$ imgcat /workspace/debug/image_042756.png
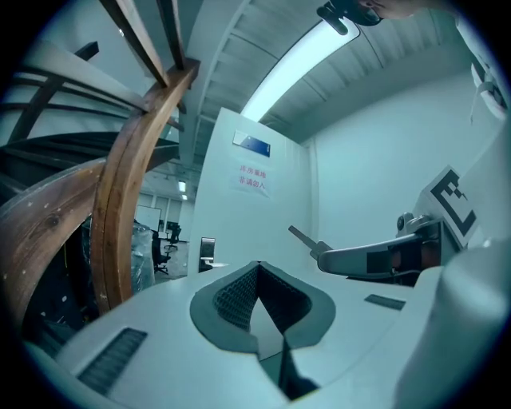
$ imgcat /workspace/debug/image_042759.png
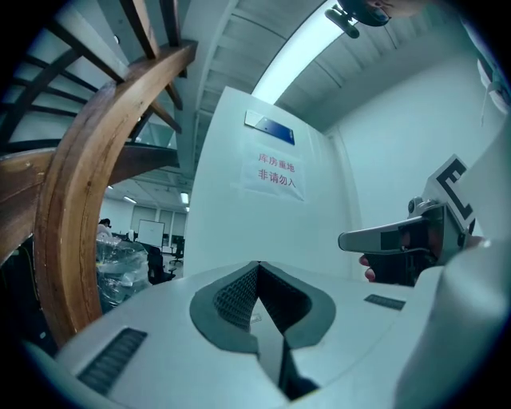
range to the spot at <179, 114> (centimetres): 87
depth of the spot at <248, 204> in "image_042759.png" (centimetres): 38
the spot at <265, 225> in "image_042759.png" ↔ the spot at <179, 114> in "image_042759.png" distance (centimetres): 129
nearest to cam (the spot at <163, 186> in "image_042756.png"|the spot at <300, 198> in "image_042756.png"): spot at <300, 198> in "image_042756.png"
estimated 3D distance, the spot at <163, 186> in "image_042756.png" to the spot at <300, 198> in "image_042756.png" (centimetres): 401
